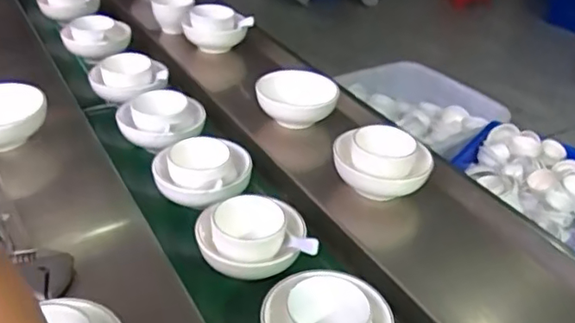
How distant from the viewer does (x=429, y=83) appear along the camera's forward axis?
2.147 meters

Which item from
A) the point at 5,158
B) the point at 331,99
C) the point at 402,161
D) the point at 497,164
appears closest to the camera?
the point at 402,161

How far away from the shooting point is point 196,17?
1.017 meters

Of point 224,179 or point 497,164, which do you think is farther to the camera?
point 497,164

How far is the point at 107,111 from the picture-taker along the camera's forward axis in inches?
36.15

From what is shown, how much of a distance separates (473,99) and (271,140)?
4.786 ft

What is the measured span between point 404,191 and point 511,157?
1.142 meters

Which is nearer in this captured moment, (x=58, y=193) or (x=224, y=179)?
(x=224, y=179)

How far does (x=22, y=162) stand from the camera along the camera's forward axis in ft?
2.437

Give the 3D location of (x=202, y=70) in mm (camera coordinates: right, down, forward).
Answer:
(-156, -167, 1075)

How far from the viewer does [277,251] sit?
0.602 m

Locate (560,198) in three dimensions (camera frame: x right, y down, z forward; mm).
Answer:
(709, 95, 1498)

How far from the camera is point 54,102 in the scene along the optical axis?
1507mm

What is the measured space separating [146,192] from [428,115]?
1.418 meters

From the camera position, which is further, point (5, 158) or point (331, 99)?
point (331, 99)

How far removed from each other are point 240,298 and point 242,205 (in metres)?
0.100

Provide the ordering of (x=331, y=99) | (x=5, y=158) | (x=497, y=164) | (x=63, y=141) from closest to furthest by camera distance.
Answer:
(x=5, y=158) → (x=331, y=99) → (x=63, y=141) → (x=497, y=164)

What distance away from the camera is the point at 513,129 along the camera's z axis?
177.1 cm

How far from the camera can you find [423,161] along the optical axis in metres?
0.670

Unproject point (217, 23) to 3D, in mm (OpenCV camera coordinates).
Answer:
(-120, -236, 1002)

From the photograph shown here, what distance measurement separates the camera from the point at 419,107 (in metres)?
2.090

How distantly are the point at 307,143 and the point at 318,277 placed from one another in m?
0.321
